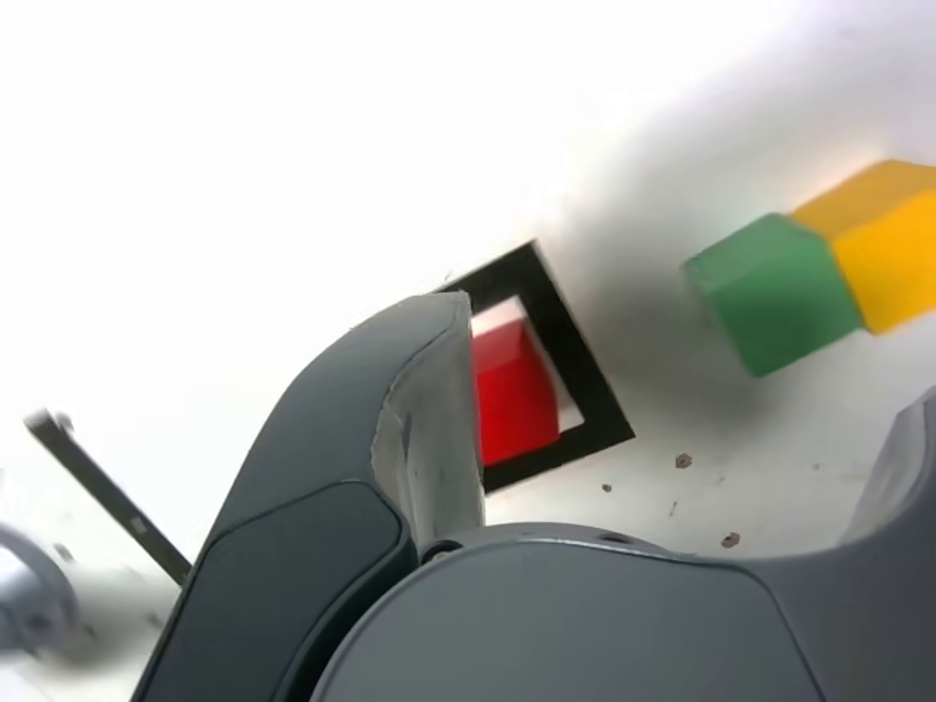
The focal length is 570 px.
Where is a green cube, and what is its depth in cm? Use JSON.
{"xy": [768, 281], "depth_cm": 19.3}
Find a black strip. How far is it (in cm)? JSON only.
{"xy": [44, 427], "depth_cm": 30.8}
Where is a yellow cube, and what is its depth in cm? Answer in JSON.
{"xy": [885, 256], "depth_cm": 18.5}
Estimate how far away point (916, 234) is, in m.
0.181
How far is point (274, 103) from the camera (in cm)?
22.4
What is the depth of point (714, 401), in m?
0.257
